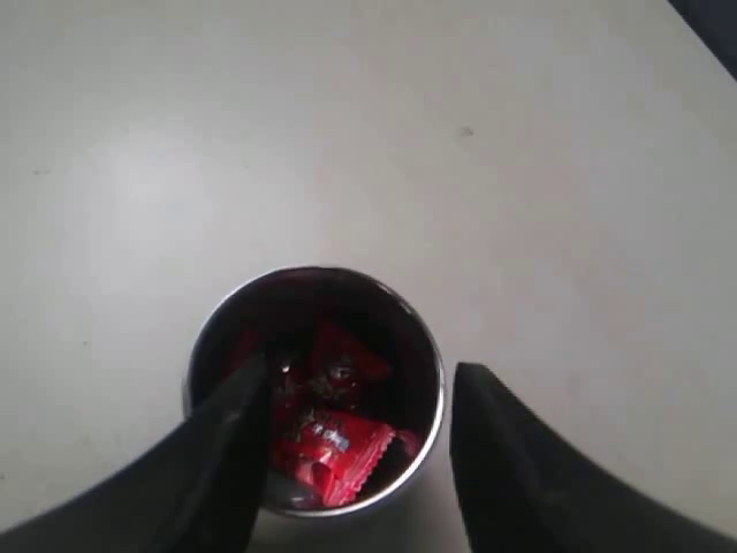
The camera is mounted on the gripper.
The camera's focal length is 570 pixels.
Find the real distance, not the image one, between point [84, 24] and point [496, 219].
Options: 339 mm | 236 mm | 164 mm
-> 236 mm
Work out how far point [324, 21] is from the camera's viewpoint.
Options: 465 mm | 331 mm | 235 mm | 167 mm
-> 331 mm
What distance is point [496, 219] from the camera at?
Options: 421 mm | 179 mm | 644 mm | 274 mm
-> 274 mm
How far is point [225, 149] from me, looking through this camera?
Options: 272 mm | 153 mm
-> 272 mm
